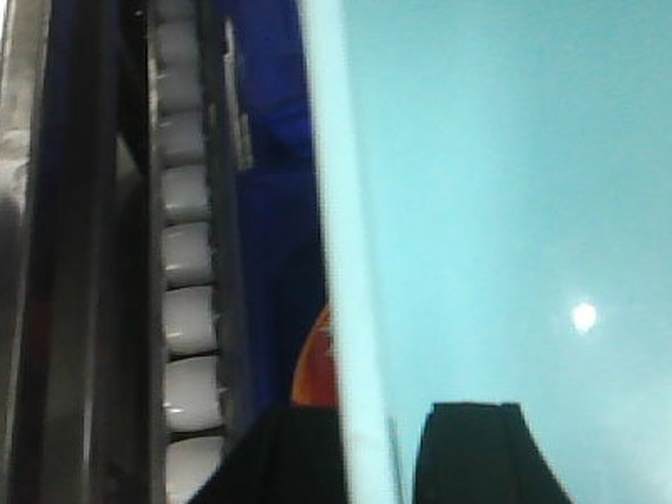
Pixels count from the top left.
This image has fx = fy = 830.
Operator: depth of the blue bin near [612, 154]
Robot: Roughly 8.0 in from the viewpoint.
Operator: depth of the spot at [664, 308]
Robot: Roughly 7.9 in from the viewpoint.
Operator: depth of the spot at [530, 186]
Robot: Roughly 8.2 in from the viewpoint.
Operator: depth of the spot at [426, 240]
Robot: Roughly 8.4 in from the viewpoint.
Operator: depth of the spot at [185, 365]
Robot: Roughly 15.5 in from the viewpoint.
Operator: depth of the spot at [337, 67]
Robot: Roughly 4.3 in from the viewpoint.
